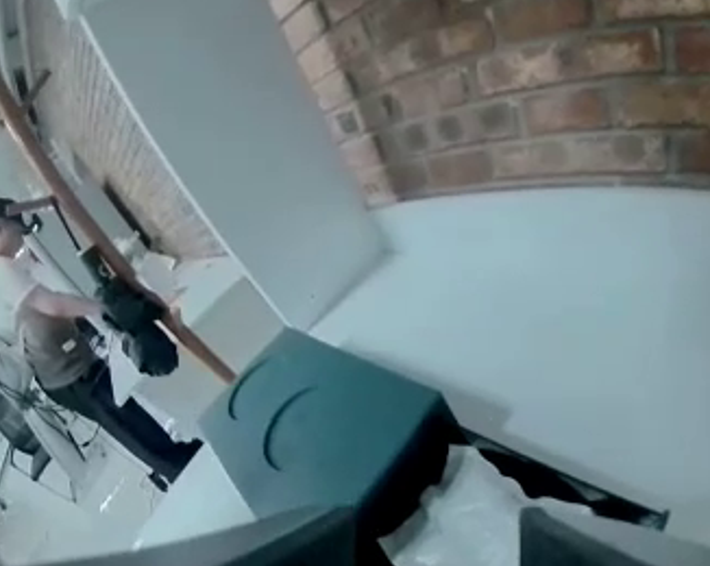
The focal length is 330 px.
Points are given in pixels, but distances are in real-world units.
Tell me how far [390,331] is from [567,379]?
0.22 meters

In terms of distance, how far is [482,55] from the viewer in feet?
1.21

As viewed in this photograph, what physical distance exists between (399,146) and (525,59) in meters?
0.25

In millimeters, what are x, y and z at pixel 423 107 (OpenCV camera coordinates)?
(91, -263, 472)

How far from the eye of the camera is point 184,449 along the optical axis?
148.2cm

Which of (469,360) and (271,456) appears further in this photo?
(469,360)

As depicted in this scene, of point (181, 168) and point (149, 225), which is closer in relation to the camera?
point (181, 168)

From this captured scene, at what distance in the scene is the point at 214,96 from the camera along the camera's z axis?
402mm

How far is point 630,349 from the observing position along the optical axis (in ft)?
0.72

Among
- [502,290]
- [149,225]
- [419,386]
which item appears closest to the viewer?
[419,386]

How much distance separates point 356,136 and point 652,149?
0.46m

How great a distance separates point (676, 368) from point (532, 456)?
0.475 feet

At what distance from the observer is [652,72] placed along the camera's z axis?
0.801 ft

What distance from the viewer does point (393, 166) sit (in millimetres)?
584

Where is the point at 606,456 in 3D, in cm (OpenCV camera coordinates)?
(17.5, 11.9, 16.8)

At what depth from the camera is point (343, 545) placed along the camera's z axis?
7.4cm

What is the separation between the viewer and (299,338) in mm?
367

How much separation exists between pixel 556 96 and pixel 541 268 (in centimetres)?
21.5

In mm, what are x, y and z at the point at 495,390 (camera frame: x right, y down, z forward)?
(125, 95, 266)

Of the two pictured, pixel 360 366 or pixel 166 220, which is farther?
pixel 166 220

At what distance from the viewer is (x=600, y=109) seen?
309mm

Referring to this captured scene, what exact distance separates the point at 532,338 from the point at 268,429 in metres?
0.26

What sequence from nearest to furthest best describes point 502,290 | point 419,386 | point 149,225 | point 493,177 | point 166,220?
point 419,386
point 502,290
point 493,177
point 166,220
point 149,225
